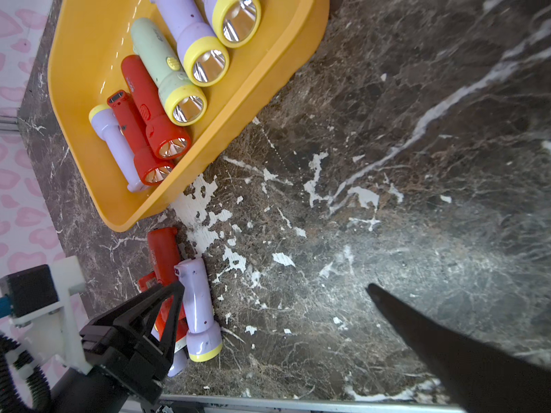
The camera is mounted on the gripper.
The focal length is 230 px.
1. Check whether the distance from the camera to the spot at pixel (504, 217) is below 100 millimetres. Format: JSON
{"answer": false}
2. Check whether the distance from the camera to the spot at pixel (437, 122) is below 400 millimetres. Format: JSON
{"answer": true}
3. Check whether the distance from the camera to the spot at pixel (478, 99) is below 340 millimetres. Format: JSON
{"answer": true}
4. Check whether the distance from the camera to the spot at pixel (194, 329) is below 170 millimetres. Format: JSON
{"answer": false}
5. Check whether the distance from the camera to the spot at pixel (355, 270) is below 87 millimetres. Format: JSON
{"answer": false}
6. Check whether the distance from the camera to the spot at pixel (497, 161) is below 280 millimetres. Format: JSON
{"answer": true}
